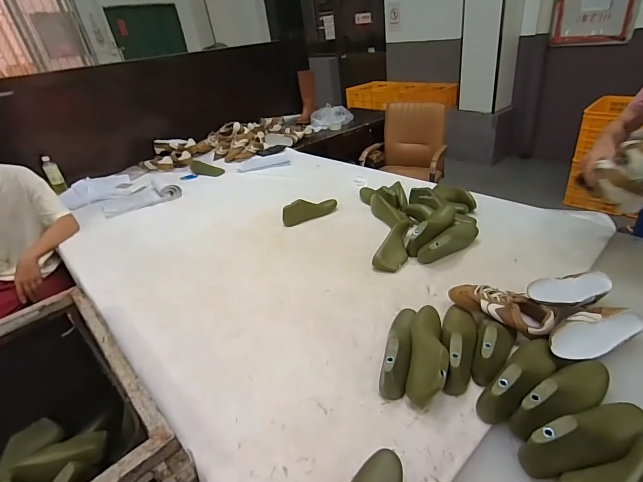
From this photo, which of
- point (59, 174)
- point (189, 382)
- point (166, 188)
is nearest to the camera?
point (189, 382)

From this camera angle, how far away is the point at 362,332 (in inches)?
35.80

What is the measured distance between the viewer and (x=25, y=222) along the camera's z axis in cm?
168.2

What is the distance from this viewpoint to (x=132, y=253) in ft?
4.57

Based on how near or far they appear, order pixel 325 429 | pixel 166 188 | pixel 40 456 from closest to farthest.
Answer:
pixel 325 429
pixel 40 456
pixel 166 188

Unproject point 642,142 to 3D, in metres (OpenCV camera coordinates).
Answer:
(0.754, -0.230, 0.798)

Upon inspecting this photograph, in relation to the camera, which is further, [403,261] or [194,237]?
[194,237]

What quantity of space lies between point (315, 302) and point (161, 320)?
0.42m

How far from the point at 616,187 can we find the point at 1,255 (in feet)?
7.42

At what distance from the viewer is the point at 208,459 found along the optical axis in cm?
68.2

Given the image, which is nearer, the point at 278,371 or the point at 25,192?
the point at 278,371

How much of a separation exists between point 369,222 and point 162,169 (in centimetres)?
153.7

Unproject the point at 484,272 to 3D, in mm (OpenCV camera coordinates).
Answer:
(489, 95, 1047)

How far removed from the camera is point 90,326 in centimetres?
90.7

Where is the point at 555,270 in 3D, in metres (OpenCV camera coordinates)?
(0.677, 0.085, 0.998)

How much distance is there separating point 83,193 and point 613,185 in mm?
2357

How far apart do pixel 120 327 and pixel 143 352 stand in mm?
139

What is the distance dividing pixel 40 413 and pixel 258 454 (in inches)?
33.09

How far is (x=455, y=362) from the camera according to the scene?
689 mm

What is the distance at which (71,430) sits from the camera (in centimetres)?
116.9

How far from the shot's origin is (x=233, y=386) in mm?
836

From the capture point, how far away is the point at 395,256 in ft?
3.68

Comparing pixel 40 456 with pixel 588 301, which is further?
pixel 40 456
